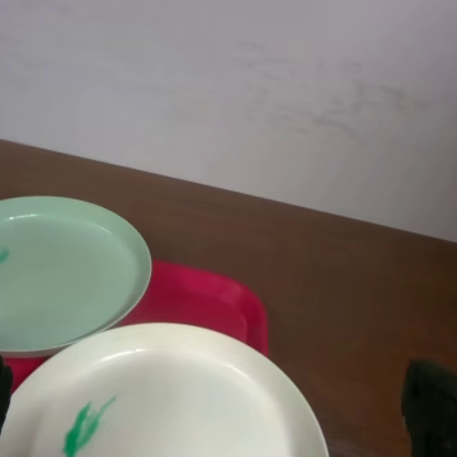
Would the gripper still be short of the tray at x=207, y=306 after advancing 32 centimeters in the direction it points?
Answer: No
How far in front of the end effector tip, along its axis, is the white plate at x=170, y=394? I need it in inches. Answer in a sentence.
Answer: Along the gripper's pointing direction, the white plate at x=170, y=394 lies ahead of the fingertips by 5.3 inches.
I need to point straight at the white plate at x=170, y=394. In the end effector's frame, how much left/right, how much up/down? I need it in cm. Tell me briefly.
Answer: Go 2.3 centimeters left and 14.8 centimeters down.
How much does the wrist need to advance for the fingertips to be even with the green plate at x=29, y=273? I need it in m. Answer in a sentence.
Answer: The green plate at x=29, y=273 lies ahead of the gripper tips, along the gripper axis, by 0.240 meters.
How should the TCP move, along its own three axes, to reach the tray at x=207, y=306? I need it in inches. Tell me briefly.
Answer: It's 0.1 inches right, 6.1 inches down and 9.6 inches forward.
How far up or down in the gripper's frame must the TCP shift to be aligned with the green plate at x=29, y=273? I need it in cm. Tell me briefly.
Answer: It's 11.7 centimeters down in the gripper's frame.
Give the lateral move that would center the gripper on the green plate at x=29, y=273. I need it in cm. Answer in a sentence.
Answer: The left/right gap between the gripper fingers and the green plate at x=29, y=273 measures 15.5 centimeters left.
